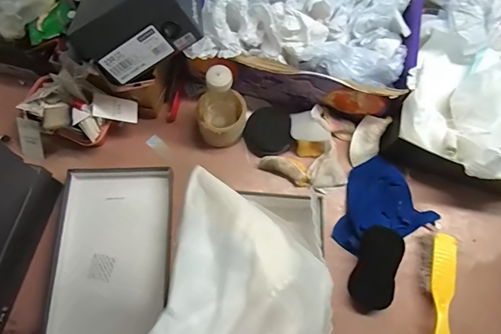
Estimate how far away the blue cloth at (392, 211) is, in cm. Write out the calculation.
Edges: (352, 169), (410, 234)
True size ≈ 15.2 cm
Size in pixels = √((410 - 352)² + (234 - 169)²) = 87 px
Focal length ≈ 370 px
Distance = focal length · true size / size in pixels = 370 · 15.2 / 87 = 64.6 cm
